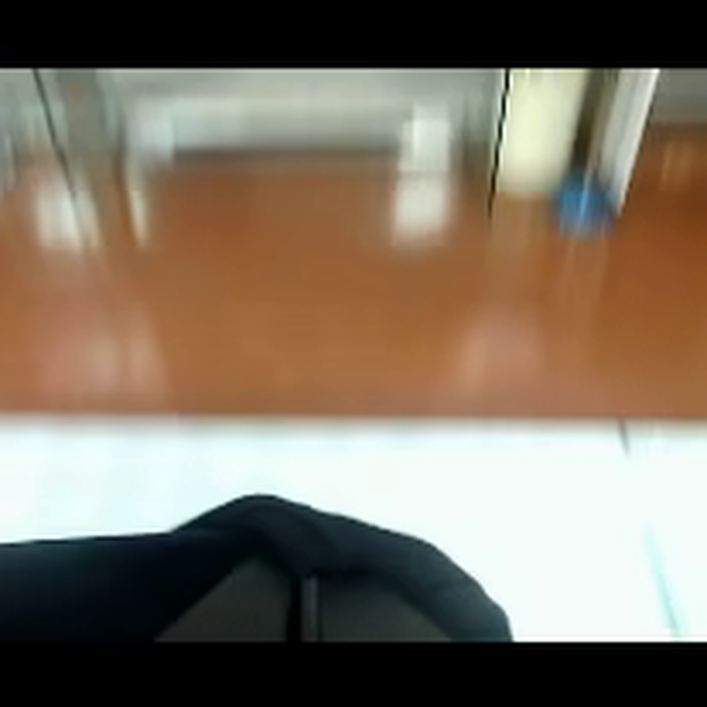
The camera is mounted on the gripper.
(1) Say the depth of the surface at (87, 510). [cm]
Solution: ~79.5 centimetres.
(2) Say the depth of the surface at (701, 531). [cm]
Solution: ~79.4 centimetres.
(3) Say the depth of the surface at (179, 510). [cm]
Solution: ~79.6 centimetres.
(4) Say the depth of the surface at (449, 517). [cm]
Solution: ~79.5 centimetres.
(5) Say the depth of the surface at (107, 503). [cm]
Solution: ~80.3 centimetres.
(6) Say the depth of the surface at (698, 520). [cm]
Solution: ~80.3 centimetres.
